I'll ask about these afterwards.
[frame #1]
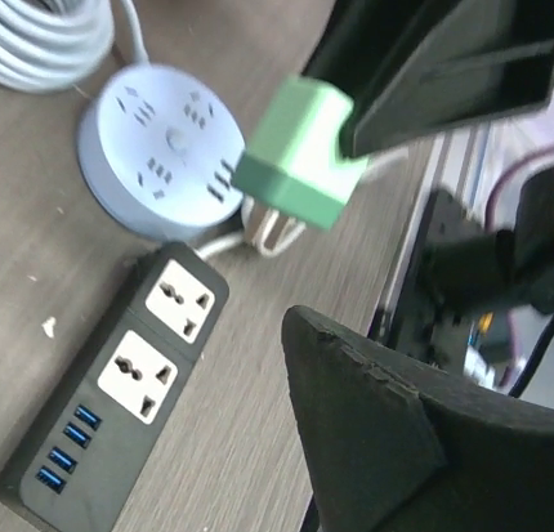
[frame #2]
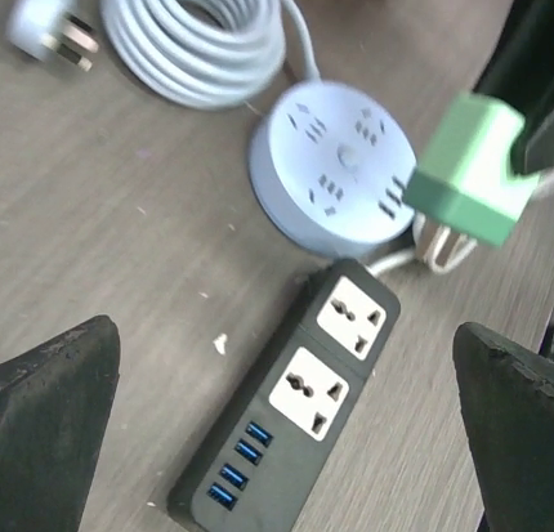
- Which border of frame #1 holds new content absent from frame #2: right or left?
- Right.
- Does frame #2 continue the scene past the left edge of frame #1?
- Yes.
